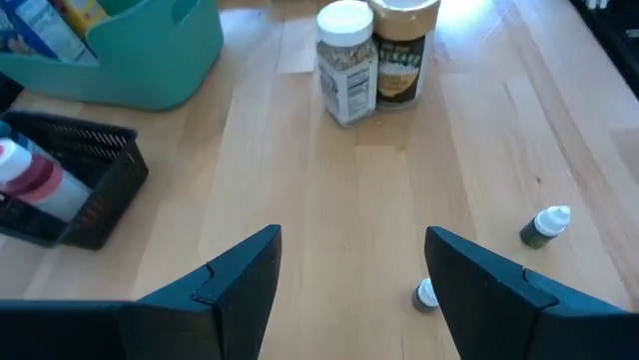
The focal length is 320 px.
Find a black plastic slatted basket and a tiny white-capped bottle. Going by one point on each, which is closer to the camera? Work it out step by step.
Black plastic slatted basket: at (94, 148), depth ≈ 31.8 cm
Tiny white-capped bottle: at (549, 224), depth ≈ 22.5 cm
Compare the depths: 22.5 < 31.8
Answer: tiny white-capped bottle
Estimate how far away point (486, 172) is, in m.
0.291
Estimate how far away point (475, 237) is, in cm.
26.1
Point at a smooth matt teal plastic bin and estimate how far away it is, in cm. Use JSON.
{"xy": [156, 44], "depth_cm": 30.5}
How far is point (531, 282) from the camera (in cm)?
6.7
